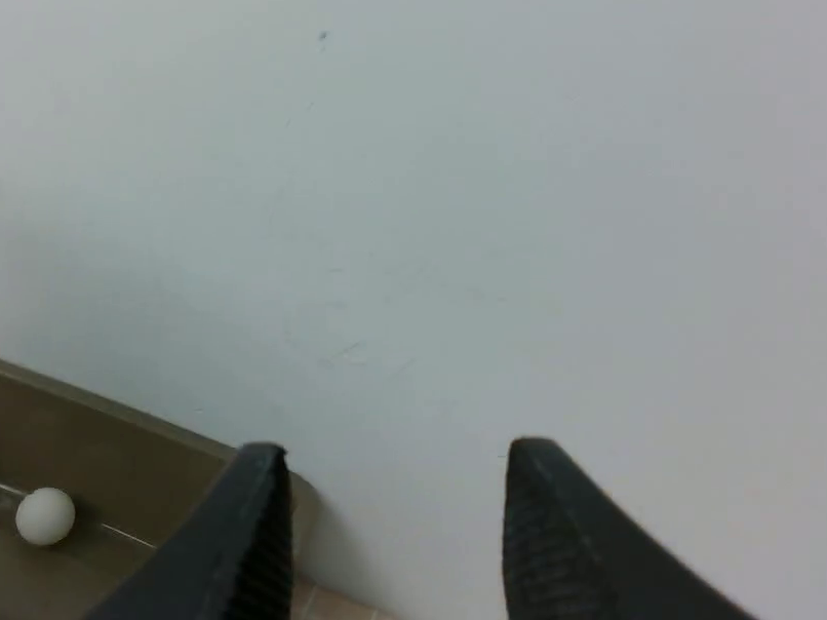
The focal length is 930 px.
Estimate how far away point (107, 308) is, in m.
0.667
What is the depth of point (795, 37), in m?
0.466
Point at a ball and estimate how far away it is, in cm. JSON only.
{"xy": [46, 510], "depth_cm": 67.3}
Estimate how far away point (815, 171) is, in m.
0.493
